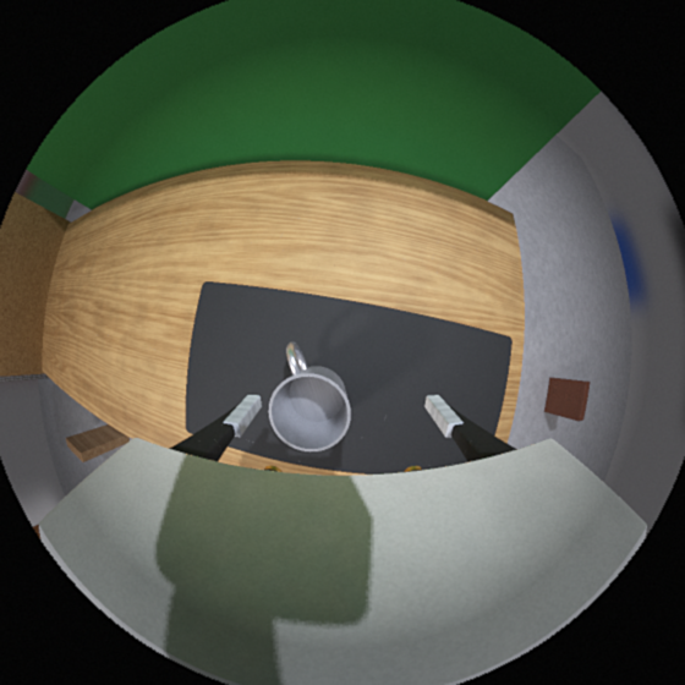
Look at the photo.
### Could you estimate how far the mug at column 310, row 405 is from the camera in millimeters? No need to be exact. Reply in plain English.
The mug at column 310, row 405 sits about 310 millimetres away.

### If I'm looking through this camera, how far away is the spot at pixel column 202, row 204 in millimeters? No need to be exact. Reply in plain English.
Maybe 318 millimetres.

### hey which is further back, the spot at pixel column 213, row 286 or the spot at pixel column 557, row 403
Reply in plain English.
The spot at pixel column 557, row 403, by depth.

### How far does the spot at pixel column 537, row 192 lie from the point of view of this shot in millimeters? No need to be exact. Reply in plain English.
1256 millimetres from the camera.

